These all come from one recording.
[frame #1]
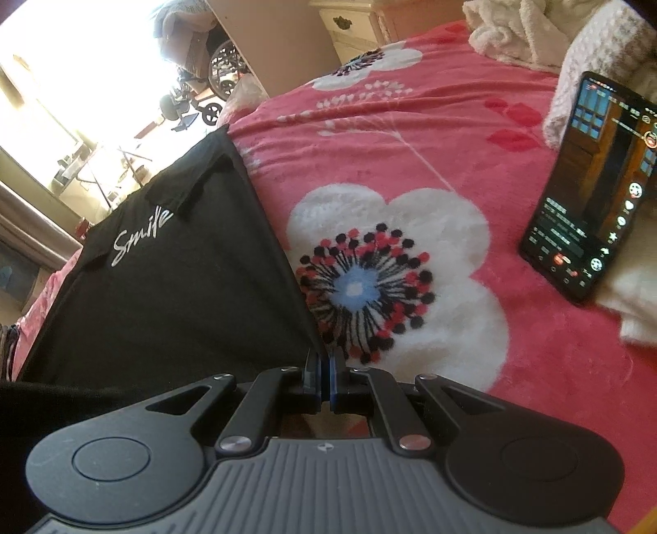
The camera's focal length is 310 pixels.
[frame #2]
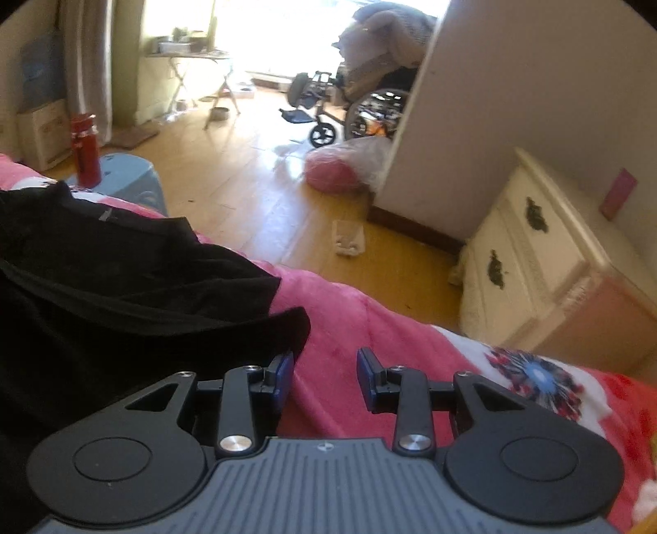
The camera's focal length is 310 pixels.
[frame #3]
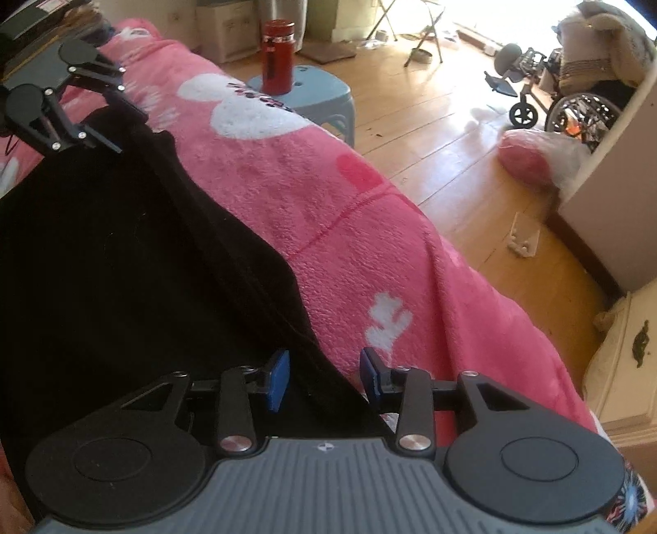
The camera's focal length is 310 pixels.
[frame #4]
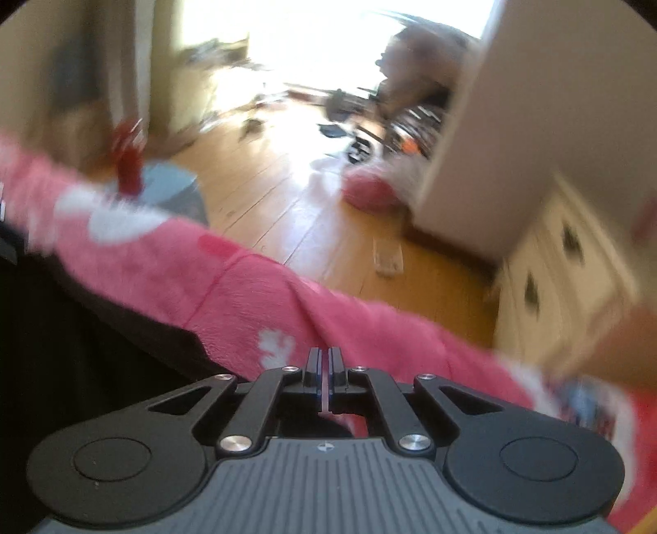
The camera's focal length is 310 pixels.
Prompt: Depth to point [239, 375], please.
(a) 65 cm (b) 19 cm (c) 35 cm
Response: (b)

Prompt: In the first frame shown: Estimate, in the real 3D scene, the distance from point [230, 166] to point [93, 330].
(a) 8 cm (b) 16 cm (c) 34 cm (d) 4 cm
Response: (c)

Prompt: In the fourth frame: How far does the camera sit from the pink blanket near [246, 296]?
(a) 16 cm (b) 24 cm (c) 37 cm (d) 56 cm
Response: (b)

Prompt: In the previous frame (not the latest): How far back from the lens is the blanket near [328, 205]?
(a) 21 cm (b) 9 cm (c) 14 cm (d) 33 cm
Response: (a)

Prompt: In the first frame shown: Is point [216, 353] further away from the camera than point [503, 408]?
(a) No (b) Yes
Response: (b)

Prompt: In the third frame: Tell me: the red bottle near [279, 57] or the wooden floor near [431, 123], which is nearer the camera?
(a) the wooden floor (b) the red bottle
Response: (b)

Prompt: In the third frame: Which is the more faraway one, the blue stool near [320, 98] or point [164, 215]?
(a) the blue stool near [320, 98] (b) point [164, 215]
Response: (a)

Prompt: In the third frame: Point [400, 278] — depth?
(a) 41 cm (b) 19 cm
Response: (b)

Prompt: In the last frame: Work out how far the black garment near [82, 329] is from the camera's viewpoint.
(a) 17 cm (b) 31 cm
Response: (a)

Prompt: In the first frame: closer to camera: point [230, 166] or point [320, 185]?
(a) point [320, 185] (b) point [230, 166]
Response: (a)

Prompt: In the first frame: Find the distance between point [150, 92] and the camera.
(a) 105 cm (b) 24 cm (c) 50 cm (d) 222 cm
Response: (d)

